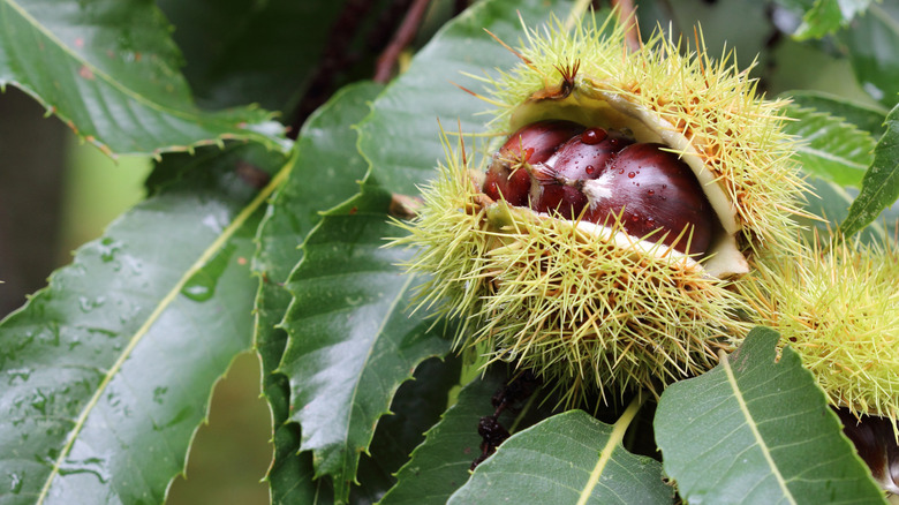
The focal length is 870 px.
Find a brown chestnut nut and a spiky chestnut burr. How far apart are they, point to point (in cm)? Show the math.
Brown chestnut nut: at (652, 198), depth ≈ 15.8 cm
Spiky chestnut burr: at (599, 266), depth ≈ 14.9 cm
Offset across the image ≈ 1.7 cm
Depth offset = 15.8 - 14.9 = 0.9 cm
Distance = √(offset across the image² + depth offset²) = √(1.7² + 0.9²) = 1.9 cm
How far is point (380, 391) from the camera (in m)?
0.185
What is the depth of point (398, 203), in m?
0.201
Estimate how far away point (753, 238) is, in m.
0.164
